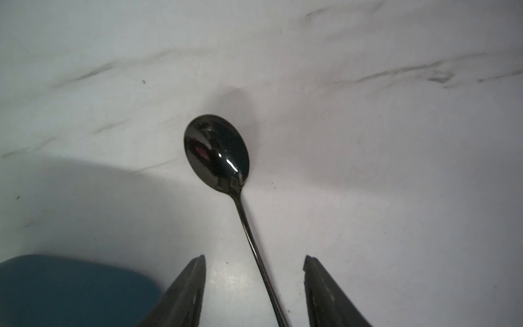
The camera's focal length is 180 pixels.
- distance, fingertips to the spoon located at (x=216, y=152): 6.2 centimeters.
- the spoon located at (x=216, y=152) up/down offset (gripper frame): Up by 4.5 centimeters.
